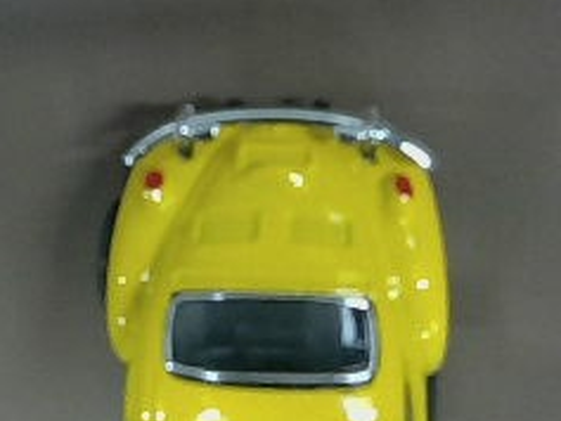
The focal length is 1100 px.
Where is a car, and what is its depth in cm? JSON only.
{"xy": [273, 282], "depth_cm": 13.8}
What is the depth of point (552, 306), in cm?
16.4
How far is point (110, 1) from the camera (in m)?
0.16
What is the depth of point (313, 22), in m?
0.15
